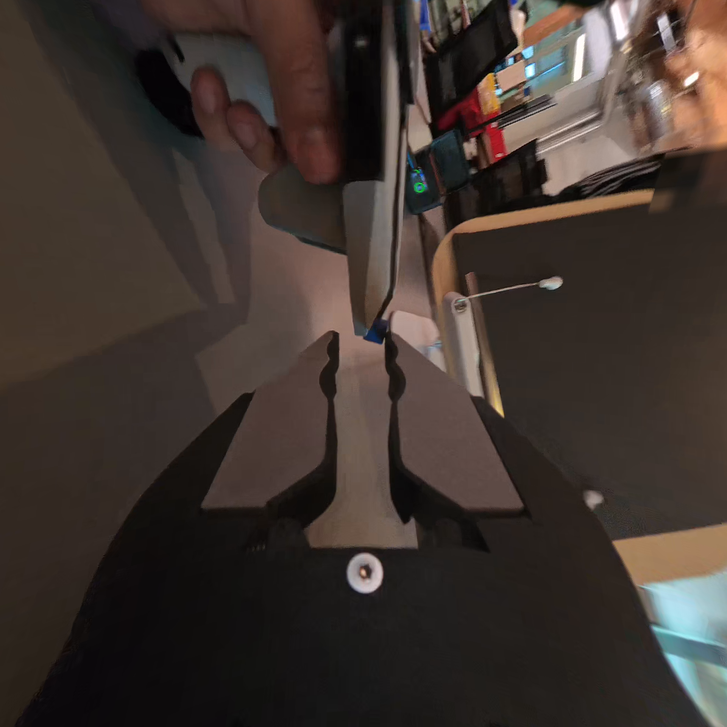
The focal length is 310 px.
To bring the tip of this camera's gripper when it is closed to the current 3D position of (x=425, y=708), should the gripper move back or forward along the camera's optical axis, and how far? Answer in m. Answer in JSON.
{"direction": "back", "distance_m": 0.115}

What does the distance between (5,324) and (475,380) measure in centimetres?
25.6

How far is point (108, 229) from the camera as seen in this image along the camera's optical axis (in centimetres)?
12.7

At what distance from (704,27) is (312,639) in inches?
279.70

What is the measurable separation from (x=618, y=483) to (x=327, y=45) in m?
0.356

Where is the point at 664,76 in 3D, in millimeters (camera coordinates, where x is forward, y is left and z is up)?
(4621, -4563, 4351)

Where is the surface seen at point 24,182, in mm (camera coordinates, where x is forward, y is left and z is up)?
(107, 119, 64)

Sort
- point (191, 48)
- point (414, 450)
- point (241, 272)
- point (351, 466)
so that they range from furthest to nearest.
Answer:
point (351, 466), point (241, 272), point (191, 48), point (414, 450)

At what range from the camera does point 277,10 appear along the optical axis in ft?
0.324

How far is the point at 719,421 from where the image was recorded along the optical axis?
0.886 ft

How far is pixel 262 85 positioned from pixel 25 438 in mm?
159

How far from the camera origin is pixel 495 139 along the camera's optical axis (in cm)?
240.2

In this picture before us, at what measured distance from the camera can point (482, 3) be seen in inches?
167.58

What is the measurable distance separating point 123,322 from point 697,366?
1.382 feet

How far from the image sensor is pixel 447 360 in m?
0.271

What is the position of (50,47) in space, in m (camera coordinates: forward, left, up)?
(0.119, 0.122, 0.123)

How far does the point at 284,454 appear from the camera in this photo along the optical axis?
0.244 feet

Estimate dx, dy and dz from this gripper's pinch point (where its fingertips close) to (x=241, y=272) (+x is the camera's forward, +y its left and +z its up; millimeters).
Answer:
(29, 72, 39)

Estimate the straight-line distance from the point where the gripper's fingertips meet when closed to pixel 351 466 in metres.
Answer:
0.133

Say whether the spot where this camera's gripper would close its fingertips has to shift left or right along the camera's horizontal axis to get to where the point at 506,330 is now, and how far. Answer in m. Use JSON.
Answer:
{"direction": "right", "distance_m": 0.125}

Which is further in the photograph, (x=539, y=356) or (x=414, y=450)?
(x=539, y=356)

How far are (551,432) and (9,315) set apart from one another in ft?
1.093

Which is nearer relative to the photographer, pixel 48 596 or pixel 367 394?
pixel 48 596

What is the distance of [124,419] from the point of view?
12.2 cm

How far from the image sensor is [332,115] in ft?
0.359

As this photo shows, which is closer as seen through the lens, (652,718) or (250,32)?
(652,718)

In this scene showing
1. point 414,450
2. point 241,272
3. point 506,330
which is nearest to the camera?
point 414,450
